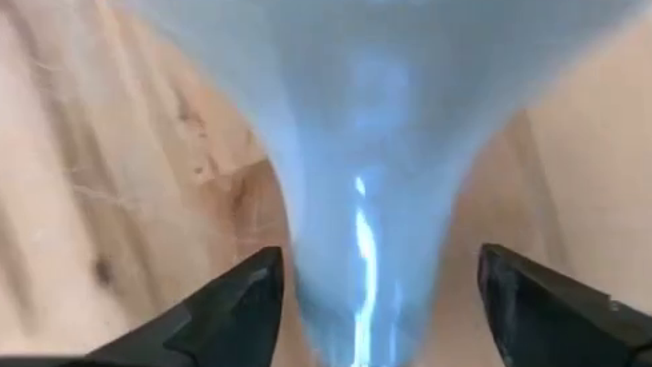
Distance of the surface at 103,35 from camera < 9 cm?
Answer:
No
Distance of the surface at 78,338 from camera < 8 cm?
Answer:
No
Distance of the surface at 160,48 from camera < 7.5 cm?
Answer:
No
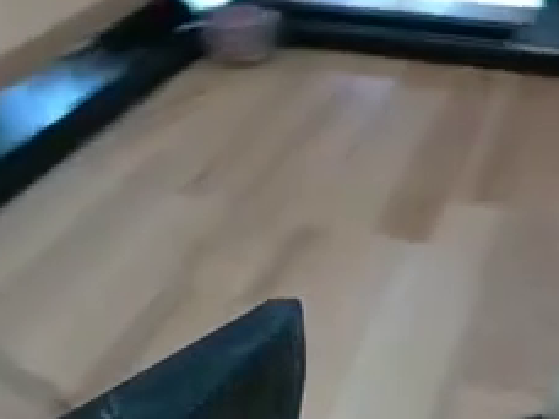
Distance of the surface at 440,224 from camera < 70 cm?
Answer:
Yes
Distance of the surface at 278,366 from camera < 20 cm?
Answer:
Yes
Distance of the surface at 366,378 from camera < 20 cm?
Answer:
No
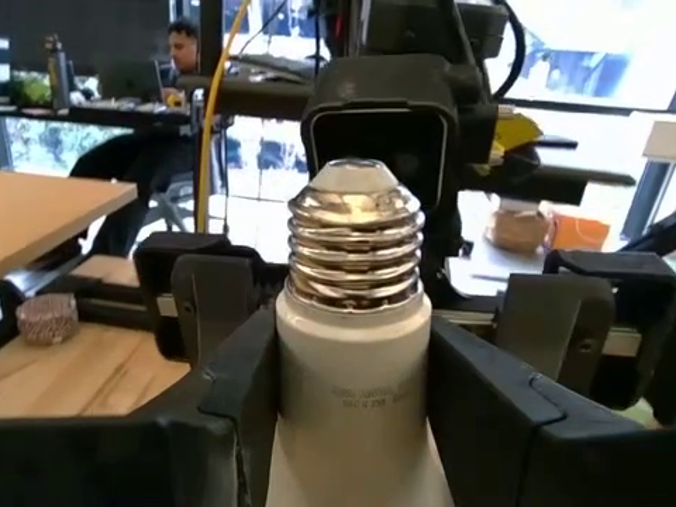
Distance of the surface at 417,210 from camera < 4 cm?
Answer:
No
Distance of the surface at 583,95 from camera < 100 cm?
Answer:
No
Distance of the surface at 126,106 from camera < 400 cm?
Answer:
Yes
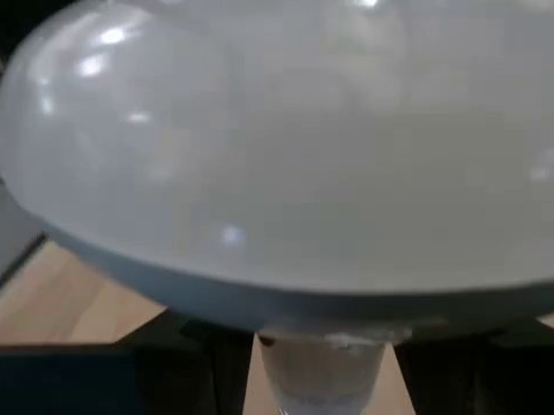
Distance of the surface at 395,363 from camera < 60 cm?
Answer:
Yes
Distance of the surface at 68,286 from camera < 30 cm?
Answer:
No
Distance of the surface at 42,286 from camera < 70 cm?
Answer:
Yes
